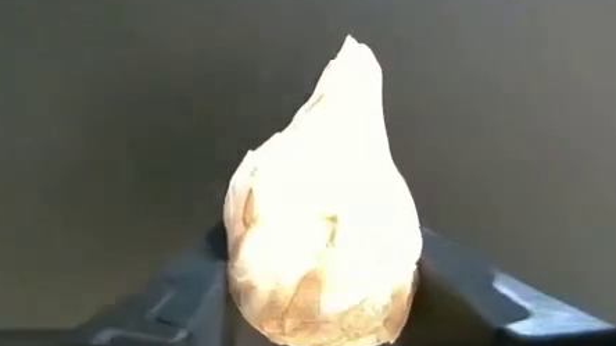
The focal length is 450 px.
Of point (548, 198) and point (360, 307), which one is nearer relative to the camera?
point (360, 307)

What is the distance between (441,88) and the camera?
144mm

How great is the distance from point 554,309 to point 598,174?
4.43 inches

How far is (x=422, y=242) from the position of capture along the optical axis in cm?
9.0

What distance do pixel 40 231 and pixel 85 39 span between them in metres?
0.057

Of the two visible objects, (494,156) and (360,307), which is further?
(494,156)

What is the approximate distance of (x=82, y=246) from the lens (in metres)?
0.129

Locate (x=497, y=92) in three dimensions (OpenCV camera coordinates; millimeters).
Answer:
(61, -26, 148)

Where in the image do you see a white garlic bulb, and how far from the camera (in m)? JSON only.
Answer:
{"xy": [323, 229], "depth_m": 0.077}

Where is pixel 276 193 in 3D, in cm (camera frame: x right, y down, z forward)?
(-0.6, 0.4, 7.9)

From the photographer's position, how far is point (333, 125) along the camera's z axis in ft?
0.277

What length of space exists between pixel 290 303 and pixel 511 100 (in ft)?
0.363

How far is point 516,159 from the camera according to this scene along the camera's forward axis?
0.498ft

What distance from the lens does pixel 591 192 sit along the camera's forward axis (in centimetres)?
15.8

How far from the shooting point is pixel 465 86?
14.6 cm

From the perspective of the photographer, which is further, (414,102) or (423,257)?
(414,102)

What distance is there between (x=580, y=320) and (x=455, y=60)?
9.8cm

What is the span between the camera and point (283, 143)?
85 millimetres
